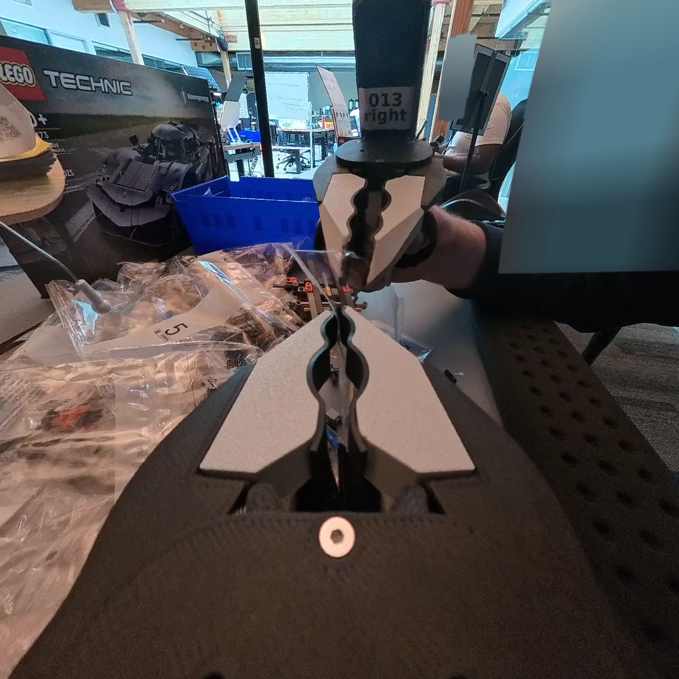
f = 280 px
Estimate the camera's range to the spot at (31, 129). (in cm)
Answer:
17.5 cm
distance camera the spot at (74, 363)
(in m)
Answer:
0.237 m
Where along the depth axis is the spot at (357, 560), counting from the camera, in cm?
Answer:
4.6 cm
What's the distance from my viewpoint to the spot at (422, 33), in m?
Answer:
0.169 m
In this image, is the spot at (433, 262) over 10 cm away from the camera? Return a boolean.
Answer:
true
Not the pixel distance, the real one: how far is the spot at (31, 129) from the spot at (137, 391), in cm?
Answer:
17.6 cm
